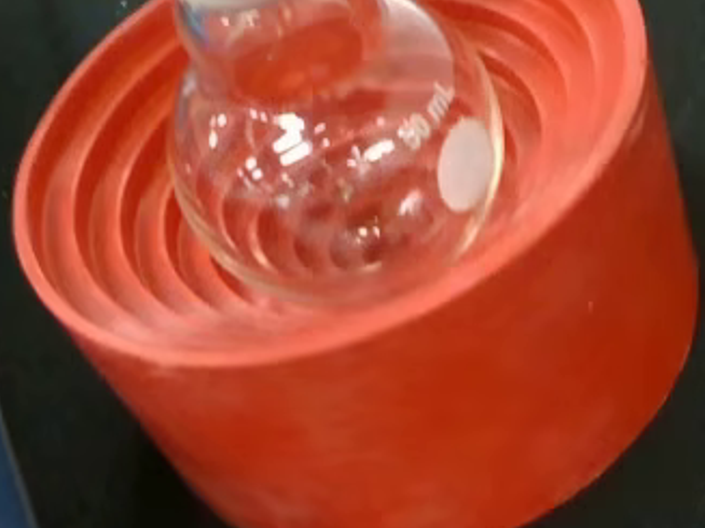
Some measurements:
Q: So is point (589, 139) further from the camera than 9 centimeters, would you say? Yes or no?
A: Yes
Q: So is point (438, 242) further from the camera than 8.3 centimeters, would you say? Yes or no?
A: Yes
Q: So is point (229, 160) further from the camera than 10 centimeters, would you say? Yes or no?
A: Yes
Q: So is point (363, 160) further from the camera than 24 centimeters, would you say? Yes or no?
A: No
